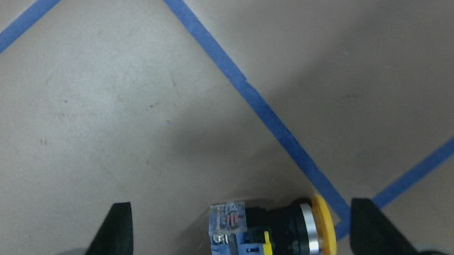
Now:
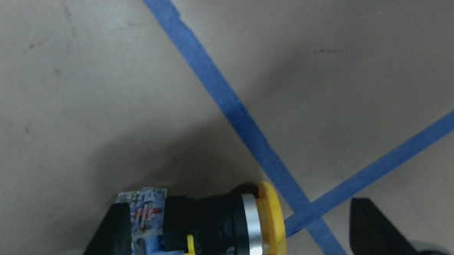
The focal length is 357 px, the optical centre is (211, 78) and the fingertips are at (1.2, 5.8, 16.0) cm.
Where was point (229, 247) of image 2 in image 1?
[294, 241]
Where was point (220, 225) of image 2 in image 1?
[286, 225]
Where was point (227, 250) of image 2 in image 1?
[292, 243]
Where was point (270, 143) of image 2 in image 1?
[318, 166]
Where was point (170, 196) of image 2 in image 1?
[247, 207]
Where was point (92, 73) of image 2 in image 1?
[190, 121]
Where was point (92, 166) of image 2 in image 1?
[191, 186]
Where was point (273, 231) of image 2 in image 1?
[325, 229]
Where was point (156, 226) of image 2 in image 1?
[241, 226]
